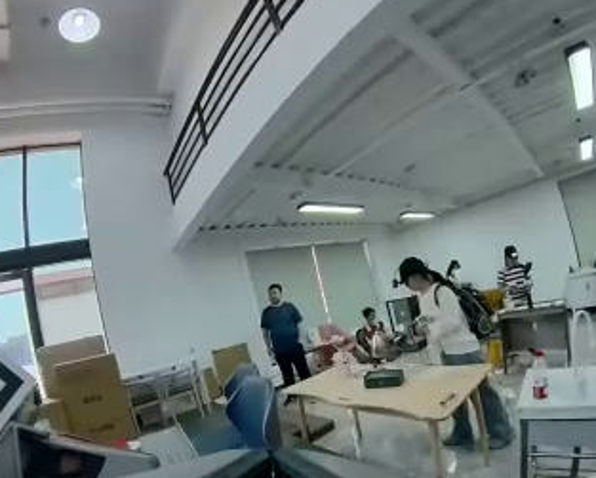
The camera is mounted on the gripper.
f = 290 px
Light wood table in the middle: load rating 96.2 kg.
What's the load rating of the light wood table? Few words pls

96.2 kg

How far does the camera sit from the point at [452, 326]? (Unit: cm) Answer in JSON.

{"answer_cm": 197}

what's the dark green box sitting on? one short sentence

The dark green box is on the light wooden table.

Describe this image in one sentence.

A tilted wide-angle view of a bright, white-walled workshop-like room with a mezzanine railing, several people standing or sitting around, tables, and cardboard boxes by a tall window.

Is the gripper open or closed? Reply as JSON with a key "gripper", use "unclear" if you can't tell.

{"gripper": "unclear"}

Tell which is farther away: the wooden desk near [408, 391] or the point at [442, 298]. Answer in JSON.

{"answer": "point at [442, 298]"}

